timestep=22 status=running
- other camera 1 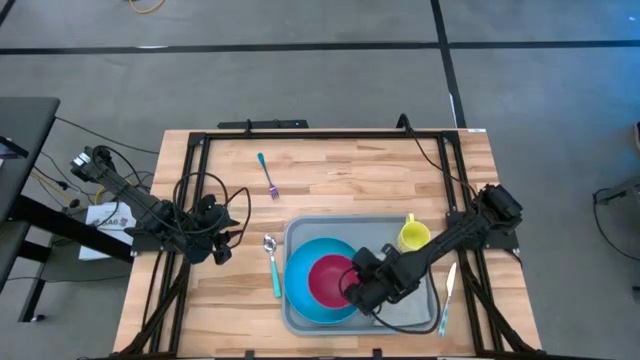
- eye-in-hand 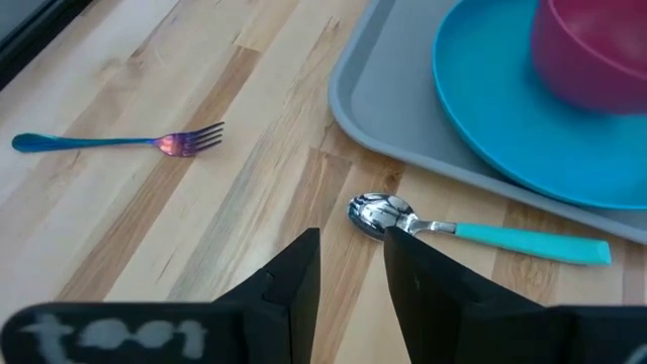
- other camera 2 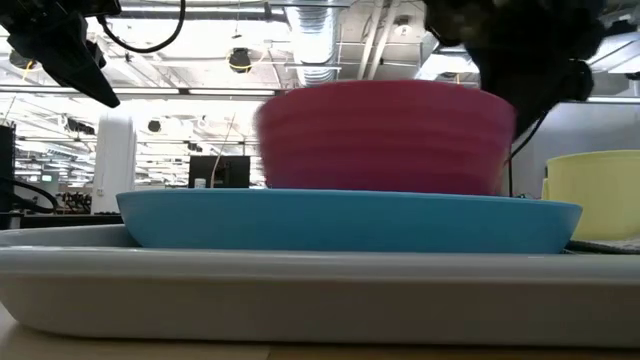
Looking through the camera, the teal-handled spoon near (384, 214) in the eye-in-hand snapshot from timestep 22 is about 254 millimeters away.
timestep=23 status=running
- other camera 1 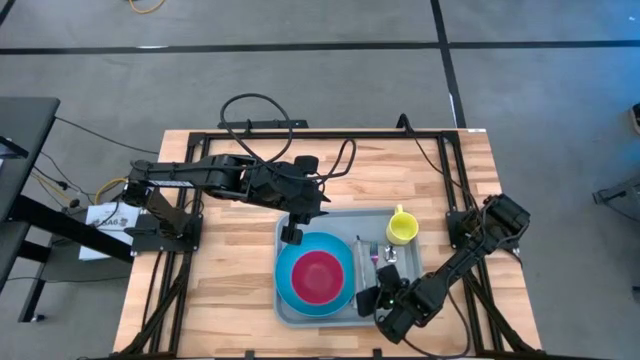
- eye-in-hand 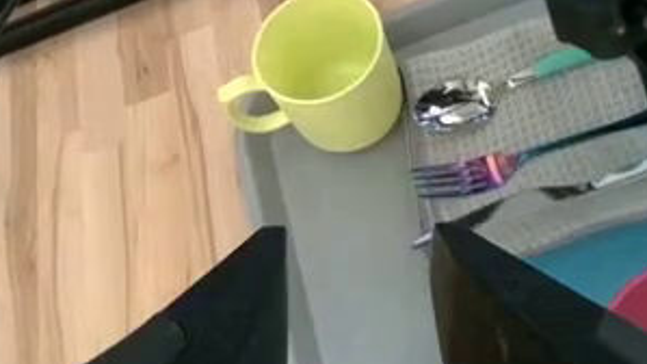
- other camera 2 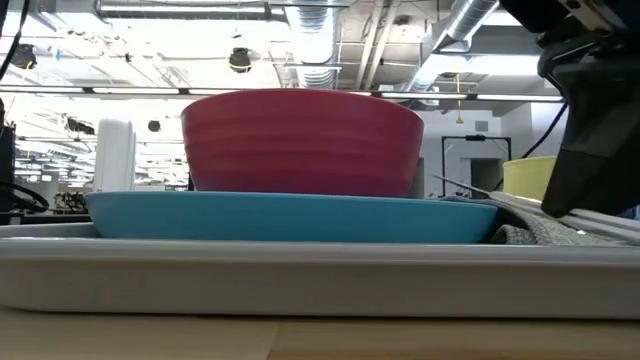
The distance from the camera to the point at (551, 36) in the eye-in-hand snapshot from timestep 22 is 241 millimeters.
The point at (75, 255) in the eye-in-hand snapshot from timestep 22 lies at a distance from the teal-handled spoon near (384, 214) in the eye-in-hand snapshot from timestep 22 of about 251 millimeters.
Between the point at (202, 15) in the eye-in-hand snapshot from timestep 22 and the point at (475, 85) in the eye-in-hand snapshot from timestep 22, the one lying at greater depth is the point at (202, 15) in the eye-in-hand snapshot from timestep 22.
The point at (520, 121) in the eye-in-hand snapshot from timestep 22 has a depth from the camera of 295 millimeters.
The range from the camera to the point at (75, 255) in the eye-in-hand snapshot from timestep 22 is 263 millimeters.
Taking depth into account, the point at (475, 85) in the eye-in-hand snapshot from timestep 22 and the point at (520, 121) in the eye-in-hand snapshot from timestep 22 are 53 millimeters apart.
